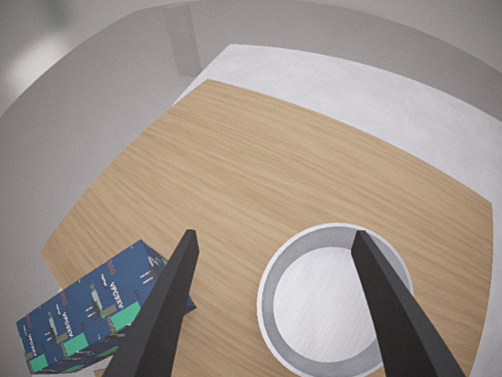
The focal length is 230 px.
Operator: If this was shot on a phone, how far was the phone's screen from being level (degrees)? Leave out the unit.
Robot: 33
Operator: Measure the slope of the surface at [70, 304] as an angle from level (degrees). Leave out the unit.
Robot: 0
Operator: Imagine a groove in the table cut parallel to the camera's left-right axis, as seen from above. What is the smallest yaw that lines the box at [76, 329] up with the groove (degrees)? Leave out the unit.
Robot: 36
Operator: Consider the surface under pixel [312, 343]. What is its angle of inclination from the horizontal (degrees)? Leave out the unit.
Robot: 0
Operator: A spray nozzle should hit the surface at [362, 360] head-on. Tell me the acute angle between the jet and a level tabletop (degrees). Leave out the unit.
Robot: 30
